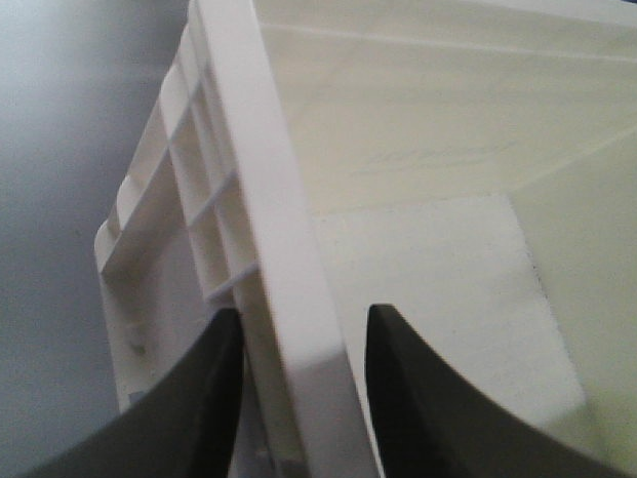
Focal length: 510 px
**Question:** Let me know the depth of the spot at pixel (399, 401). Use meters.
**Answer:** 0.080

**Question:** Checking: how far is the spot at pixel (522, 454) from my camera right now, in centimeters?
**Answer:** 6.3

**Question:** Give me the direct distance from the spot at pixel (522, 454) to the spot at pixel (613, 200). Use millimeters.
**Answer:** 397

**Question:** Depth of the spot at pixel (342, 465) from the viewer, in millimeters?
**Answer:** 99

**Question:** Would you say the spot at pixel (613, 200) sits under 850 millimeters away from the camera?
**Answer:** yes

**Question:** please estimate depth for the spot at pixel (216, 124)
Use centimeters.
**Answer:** 11.4

